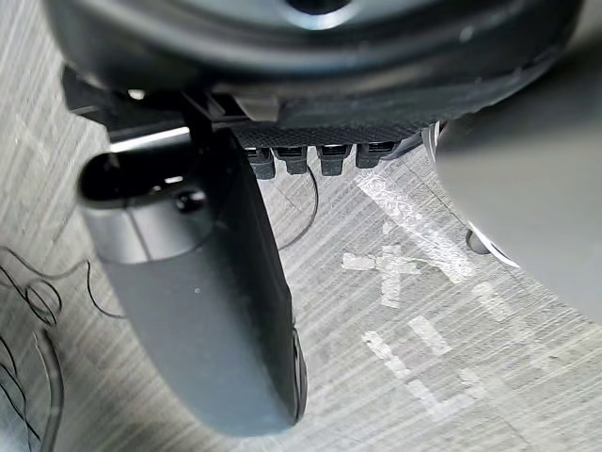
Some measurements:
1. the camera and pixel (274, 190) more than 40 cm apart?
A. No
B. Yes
B
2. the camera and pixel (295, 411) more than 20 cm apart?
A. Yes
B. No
B
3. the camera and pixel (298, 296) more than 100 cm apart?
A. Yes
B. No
B
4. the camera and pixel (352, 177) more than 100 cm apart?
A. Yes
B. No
B
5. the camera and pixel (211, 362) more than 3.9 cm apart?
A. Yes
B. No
A
